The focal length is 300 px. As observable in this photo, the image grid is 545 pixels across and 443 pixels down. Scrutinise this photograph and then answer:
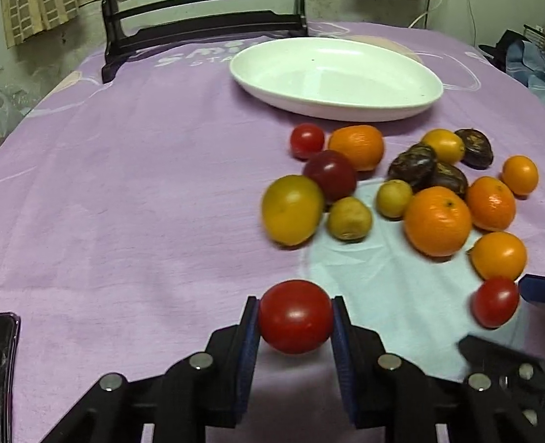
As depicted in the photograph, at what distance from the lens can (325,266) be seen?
176 mm

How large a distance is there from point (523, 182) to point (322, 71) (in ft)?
0.942

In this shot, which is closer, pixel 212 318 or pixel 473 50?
pixel 212 318

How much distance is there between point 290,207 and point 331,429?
11.9 centimetres

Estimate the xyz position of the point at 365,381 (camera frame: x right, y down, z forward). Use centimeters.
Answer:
(2.4, 4.2, 6.8)

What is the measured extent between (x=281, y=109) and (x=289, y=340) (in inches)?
10.10

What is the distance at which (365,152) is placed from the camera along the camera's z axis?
20.8 cm

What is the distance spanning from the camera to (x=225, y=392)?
0.068m

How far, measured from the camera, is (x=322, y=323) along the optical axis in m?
0.099

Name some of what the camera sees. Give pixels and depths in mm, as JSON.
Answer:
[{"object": "dark wooden chair", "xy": [205, 18], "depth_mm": 443}, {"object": "red cherry tomato", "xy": [295, 323], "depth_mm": 97}]

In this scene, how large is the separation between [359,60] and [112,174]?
0.365 metres

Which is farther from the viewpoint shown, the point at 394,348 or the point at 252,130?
the point at 252,130

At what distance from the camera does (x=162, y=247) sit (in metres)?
0.187

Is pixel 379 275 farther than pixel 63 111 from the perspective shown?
No

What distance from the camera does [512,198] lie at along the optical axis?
0.173 meters

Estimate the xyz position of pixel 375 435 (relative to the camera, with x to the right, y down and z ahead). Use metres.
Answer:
(0.046, 0.100, 0.109)

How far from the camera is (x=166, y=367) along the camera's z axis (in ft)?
0.447

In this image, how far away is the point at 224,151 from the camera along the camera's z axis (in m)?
0.254
